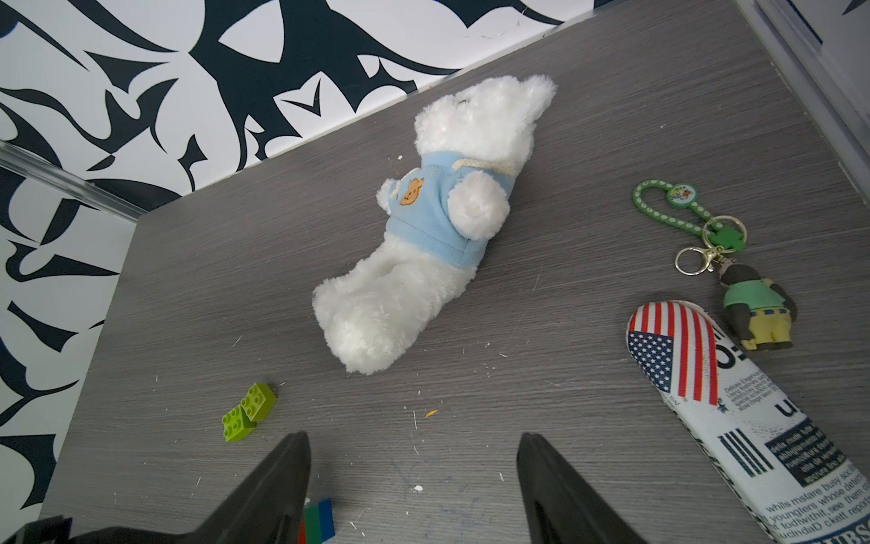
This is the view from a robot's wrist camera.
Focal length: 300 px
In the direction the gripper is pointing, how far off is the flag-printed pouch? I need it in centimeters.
9.7 cm
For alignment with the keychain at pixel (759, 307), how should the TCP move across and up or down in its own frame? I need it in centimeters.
24.7 cm to the right; 3.1 cm down
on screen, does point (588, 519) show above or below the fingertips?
below
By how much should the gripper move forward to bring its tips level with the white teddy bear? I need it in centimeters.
19.7 cm
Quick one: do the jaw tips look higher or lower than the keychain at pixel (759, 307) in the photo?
lower
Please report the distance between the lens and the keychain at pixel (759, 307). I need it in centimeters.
22.2 cm
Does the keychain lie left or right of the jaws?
right
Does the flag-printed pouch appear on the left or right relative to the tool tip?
right
